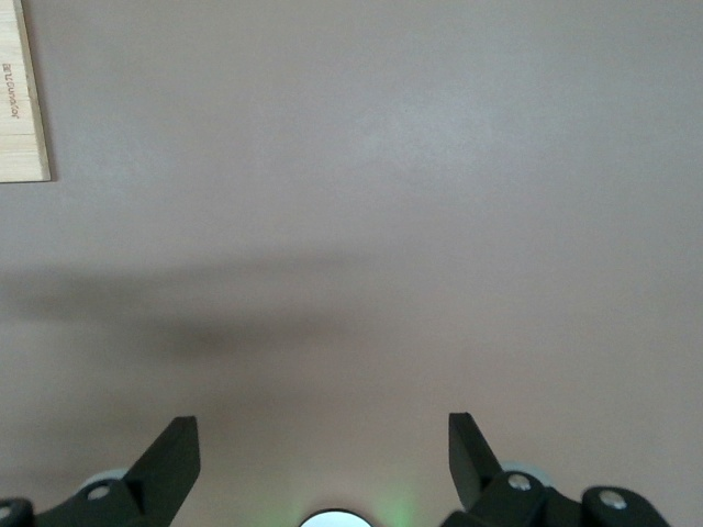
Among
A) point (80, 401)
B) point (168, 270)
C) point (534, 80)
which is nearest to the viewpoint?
point (534, 80)

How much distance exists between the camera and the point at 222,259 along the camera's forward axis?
628mm

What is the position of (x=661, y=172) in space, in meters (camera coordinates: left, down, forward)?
(-0.429, -0.129, 0.586)

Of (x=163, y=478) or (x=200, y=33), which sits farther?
(x=200, y=33)

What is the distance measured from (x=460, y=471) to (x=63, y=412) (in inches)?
30.05

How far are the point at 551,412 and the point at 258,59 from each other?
0.676 m

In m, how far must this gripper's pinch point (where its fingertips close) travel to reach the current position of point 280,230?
0.477

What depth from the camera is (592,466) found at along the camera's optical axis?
0.671 m

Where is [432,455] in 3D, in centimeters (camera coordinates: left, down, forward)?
(-12.5, 30.3, 67.6)

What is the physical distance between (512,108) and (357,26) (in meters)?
0.236

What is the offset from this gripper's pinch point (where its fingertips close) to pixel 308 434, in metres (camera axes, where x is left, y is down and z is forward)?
(0.063, 0.210, 0.512)

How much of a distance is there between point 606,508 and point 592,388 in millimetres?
650

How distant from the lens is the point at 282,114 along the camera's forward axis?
1.930 feet

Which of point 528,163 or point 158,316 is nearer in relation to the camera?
point 528,163

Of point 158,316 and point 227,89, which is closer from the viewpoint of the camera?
point 227,89

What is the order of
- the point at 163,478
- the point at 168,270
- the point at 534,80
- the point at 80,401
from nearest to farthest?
the point at 163,478 < the point at 534,80 < the point at 168,270 < the point at 80,401

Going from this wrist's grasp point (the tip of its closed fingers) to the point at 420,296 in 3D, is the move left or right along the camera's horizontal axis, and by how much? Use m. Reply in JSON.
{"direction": "right", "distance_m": 0.108}

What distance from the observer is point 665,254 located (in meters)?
0.607

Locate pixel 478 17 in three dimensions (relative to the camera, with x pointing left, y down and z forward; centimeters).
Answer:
(-16.4, -32.9, 55.8)

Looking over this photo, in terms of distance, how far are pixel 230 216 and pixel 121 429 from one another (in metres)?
0.398

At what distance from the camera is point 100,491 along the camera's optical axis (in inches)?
4.25

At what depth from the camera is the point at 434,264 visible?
620mm

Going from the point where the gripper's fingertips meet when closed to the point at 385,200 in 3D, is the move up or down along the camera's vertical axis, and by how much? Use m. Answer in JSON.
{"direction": "up", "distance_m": 0.152}

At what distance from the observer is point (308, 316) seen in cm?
64.0

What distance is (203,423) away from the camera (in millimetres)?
677

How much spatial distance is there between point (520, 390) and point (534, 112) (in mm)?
409

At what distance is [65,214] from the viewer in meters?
0.623
